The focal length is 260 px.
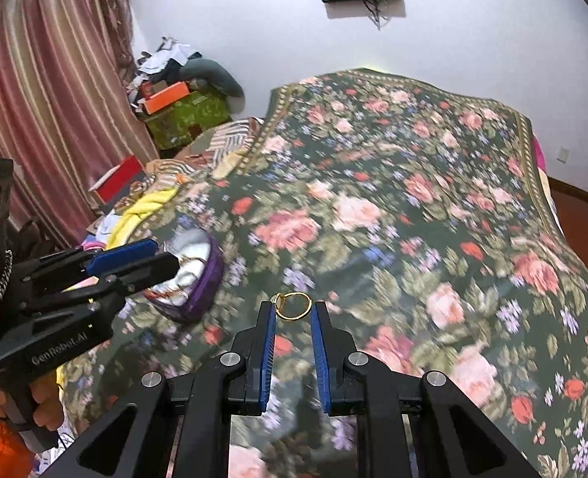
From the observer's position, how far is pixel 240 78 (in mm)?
1443

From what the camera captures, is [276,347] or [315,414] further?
[276,347]

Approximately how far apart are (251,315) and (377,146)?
0.397m

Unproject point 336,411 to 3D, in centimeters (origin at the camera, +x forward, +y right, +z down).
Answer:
(6.0, 1.2, 4.9)

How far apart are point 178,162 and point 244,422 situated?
3.130ft

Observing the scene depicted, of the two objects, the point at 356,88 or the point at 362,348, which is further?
the point at 356,88

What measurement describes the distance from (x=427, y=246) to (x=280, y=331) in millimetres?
148

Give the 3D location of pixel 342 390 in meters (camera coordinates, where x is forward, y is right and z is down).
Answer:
(0.063, 0.014, 0.043)

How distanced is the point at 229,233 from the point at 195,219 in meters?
0.077

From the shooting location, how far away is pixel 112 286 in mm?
115

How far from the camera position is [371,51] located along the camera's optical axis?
1034 millimetres

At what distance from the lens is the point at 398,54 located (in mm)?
984

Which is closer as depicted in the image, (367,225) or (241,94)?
(367,225)

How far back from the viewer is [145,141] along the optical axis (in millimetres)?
1494

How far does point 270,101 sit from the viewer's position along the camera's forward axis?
2.066ft

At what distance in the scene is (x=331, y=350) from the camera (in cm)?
7.8

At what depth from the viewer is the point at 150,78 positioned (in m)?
1.191
